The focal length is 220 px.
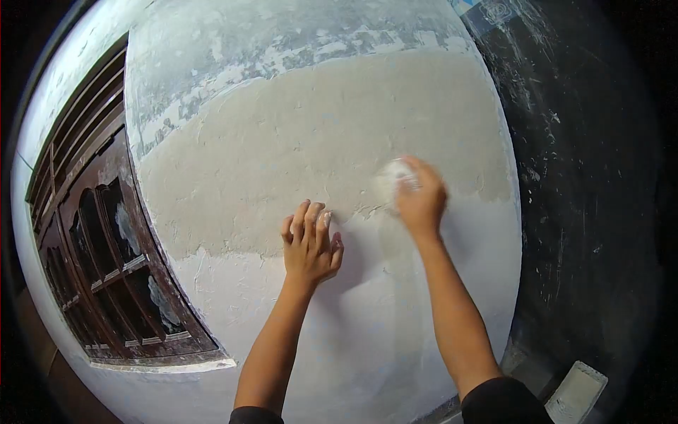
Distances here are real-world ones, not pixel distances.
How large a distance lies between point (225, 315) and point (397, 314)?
0.381 meters

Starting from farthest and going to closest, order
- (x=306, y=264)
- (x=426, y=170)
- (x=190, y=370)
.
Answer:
(x=190, y=370)
(x=306, y=264)
(x=426, y=170)

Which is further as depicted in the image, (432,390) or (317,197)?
(432,390)

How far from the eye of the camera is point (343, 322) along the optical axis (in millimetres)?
433

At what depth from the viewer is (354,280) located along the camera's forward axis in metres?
0.418

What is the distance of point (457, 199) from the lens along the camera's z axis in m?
0.427

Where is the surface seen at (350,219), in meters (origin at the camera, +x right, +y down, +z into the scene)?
(0.021, 0.004, 0.392)

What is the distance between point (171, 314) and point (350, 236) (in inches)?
19.62

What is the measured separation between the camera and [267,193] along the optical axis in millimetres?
357

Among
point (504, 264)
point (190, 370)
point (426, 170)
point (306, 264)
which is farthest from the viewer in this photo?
point (504, 264)

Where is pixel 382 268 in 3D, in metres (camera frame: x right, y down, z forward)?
(0.087, 0.102, 0.421)

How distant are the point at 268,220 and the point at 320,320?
9.46 inches

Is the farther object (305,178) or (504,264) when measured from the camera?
(504,264)

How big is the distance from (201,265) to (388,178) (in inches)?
15.56

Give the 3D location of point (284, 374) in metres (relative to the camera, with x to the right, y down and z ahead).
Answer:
(-0.077, 0.226, 0.245)

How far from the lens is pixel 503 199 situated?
0.455 m

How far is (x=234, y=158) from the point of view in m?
0.334

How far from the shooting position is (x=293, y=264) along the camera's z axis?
1.138 ft

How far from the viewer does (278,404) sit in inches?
8.35

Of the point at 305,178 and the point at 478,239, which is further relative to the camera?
the point at 478,239

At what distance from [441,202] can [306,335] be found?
388mm

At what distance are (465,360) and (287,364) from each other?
0.853 feet

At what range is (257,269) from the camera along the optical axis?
373 mm
